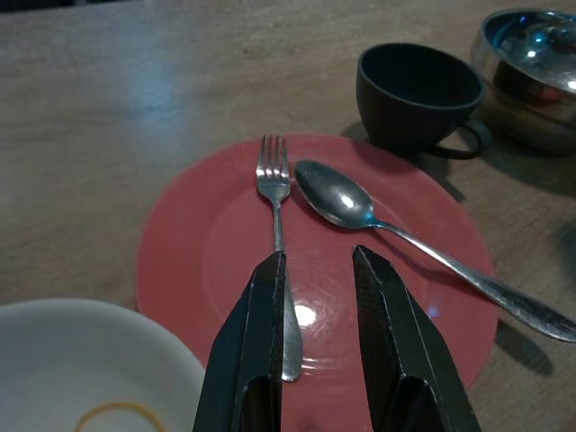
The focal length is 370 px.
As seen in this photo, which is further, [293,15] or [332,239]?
[293,15]

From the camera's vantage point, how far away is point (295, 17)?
480mm

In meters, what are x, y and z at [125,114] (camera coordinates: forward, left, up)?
(0.324, 0.146, 0.090)

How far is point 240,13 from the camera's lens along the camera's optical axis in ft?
1.559

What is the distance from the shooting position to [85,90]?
0.343m

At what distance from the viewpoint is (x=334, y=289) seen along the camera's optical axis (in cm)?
22.5

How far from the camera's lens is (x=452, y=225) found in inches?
10.03

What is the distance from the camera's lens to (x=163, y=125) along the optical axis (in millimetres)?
318

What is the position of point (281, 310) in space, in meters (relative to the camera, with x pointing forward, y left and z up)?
(0.084, 0.002, -0.022)

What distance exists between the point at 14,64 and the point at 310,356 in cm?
39.7

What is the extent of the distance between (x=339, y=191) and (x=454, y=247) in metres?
0.086

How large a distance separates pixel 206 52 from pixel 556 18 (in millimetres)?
355

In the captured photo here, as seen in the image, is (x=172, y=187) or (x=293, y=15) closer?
(x=172, y=187)

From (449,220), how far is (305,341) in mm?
136

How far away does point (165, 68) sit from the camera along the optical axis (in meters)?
0.379

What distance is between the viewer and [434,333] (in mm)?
72

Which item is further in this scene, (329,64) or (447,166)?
(329,64)

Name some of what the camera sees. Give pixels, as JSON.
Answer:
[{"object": "fork handle", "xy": [286, 325]}]
